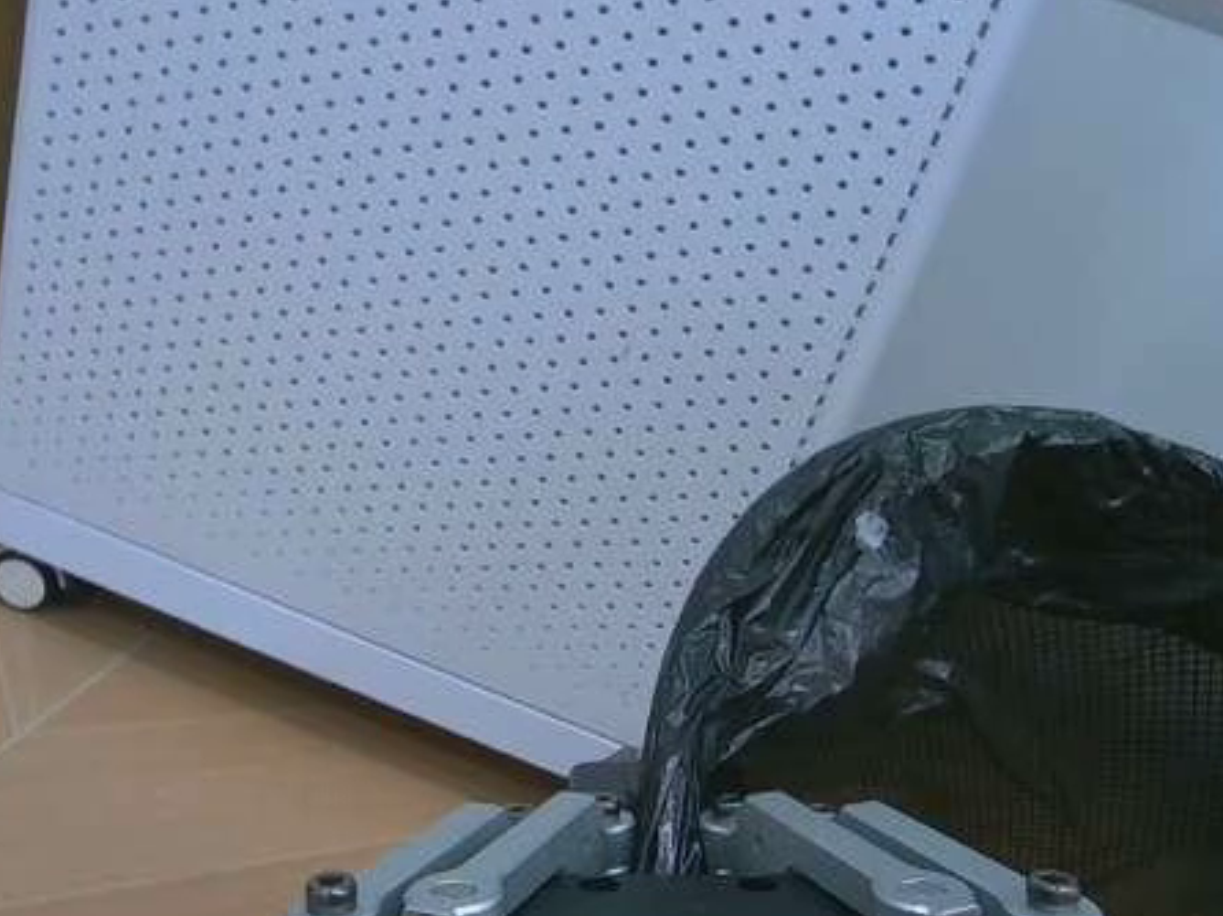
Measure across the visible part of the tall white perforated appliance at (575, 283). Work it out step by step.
True size: about 55.3 cm
Edges: (9, 213), (890, 322)
Size in the image = sqrt((890 - 9)^2 + (322 - 213)^2) = 888 px
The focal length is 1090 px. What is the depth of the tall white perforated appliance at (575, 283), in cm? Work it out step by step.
Depth = focal length * true size / size in the image = 1090 * 55.3 / 888 = 67.9 cm
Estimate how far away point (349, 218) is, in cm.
63.9
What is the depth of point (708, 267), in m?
0.61
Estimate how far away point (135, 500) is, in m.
0.74
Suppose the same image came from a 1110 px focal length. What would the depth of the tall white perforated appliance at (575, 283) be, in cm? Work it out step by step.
Depth = focal length * true size / size in the image = 1110 * 55.3 / 888 = 69.1 cm
